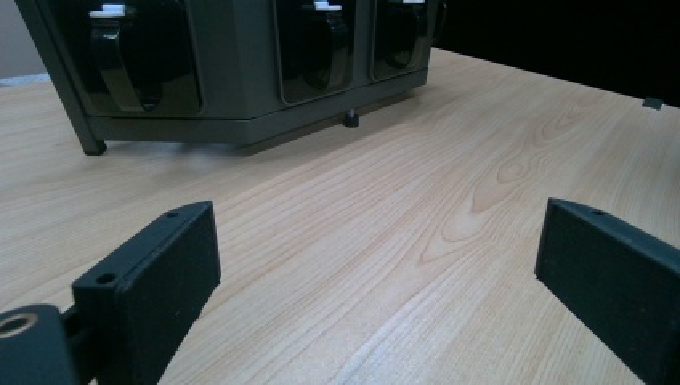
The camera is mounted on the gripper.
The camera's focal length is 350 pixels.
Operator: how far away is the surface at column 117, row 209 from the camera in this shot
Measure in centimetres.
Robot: 25.0 centimetres.
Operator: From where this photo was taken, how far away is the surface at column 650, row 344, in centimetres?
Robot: 6.7 centimetres.
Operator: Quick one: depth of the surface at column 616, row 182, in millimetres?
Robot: 327 millimetres.
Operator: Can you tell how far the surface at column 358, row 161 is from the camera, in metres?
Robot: 0.334 metres.
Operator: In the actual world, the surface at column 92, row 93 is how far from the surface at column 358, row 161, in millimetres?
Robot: 228 millimetres.
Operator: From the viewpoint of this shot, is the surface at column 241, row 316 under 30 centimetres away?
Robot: Yes.
